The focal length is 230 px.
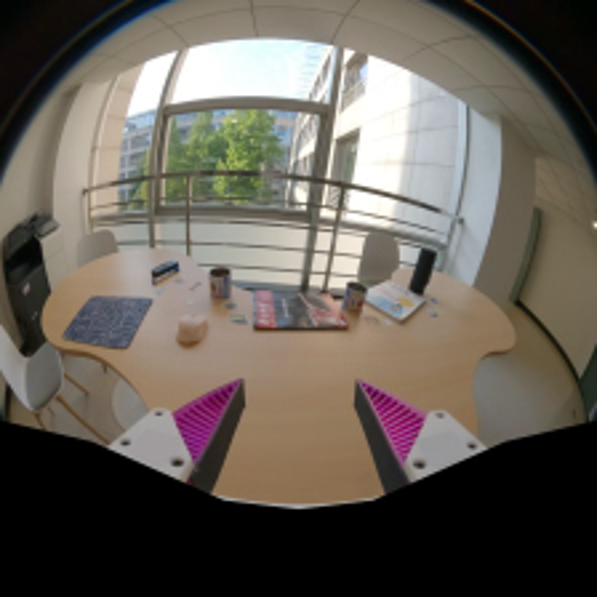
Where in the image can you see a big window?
[241,147]

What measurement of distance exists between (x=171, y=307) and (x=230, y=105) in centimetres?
180.0

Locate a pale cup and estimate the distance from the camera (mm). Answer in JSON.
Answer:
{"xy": [193, 329], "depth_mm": 537}

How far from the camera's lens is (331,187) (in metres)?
1.842

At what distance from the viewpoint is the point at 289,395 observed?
44.9cm

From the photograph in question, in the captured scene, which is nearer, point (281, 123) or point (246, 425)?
point (246, 425)

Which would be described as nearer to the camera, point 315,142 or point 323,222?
point 315,142

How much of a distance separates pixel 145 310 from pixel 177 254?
49.0cm

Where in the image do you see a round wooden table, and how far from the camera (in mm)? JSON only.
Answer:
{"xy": [294, 374], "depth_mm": 502}

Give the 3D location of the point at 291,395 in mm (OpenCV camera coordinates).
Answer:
(-14, 201, 450)

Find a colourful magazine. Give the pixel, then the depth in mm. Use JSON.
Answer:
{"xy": [299, 310], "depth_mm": 725}

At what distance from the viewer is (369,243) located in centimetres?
165.9

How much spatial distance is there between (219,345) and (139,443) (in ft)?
1.657

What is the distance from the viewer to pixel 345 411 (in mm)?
426

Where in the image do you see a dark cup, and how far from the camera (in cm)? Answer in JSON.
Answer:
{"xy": [219, 281], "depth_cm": 69.5}

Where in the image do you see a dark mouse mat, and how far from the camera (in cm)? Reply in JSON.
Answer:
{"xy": [107, 321], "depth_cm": 52.0}

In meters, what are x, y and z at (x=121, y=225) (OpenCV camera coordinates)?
(-1.843, -0.752, 1.793)

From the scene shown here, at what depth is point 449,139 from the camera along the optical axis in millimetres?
1792

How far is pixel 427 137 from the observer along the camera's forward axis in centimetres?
196.0

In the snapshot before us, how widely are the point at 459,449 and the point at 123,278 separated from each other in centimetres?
105.5

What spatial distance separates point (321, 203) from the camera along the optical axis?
1896mm

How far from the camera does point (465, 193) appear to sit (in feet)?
6.054

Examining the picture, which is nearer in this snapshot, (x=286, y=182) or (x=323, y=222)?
(x=286, y=182)
